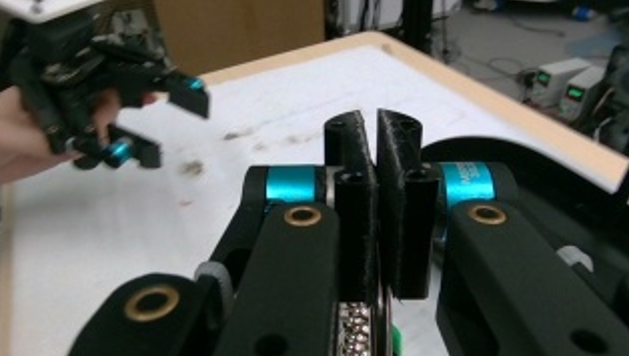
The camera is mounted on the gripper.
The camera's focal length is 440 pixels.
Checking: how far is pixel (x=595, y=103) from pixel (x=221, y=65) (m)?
about 1.478 metres
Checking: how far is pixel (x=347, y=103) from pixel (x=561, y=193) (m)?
about 0.269 metres
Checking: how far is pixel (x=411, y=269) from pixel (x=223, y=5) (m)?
about 1.885 metres
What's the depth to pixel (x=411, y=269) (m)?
about 0.087 metres
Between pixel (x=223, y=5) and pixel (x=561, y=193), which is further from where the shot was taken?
pixel (x=223, y=5)
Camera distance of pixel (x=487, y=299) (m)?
about 0.063 metres
